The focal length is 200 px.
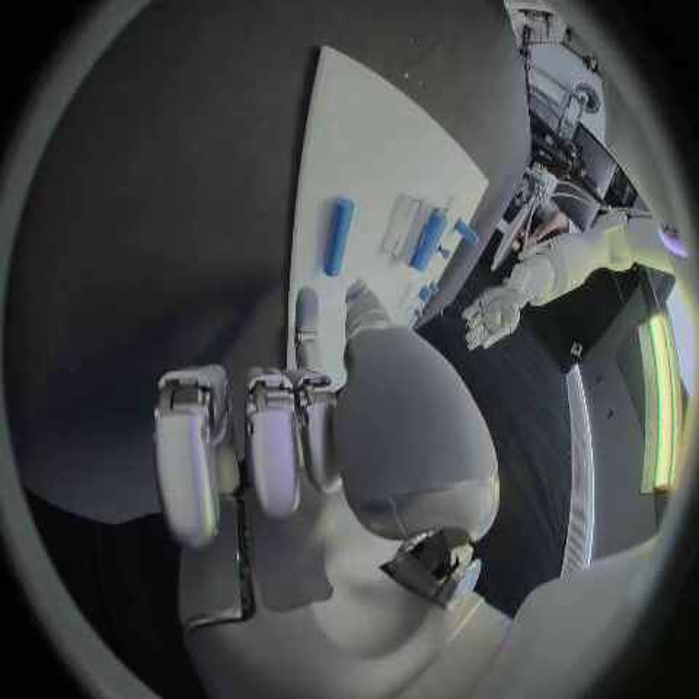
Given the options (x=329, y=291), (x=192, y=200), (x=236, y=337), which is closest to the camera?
(x=192, y=200)

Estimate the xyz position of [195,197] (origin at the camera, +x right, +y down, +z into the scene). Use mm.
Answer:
(-73, -60, 69)

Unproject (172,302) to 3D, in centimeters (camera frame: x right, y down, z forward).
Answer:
(-10.4, -2.2, 9.0)

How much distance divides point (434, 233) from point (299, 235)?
0.498 ft

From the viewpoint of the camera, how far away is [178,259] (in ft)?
0.26

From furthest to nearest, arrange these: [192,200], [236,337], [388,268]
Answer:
[388,268] > [236,337] > [192,200]

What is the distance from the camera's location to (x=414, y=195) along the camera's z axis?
0.573 feet

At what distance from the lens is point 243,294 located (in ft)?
0.41

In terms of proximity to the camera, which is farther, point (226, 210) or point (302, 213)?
point (302, 213)

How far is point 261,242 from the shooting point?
0.11 meters

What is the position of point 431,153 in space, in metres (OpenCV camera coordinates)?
(0.087, -0.155, 0.146)

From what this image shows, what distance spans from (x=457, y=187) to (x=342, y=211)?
0.21 metres

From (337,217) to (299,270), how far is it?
0.04m

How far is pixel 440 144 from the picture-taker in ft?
0.47

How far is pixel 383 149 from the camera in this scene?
118 millimetres

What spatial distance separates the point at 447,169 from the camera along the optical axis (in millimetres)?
175

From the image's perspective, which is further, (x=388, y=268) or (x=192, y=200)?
(x=388, y=268)

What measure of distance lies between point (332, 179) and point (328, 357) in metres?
0.19

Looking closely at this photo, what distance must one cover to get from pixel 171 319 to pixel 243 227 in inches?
2.61

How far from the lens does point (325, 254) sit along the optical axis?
15.3 cm

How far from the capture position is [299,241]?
0.13 meters

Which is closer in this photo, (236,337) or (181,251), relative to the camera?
(181,251)
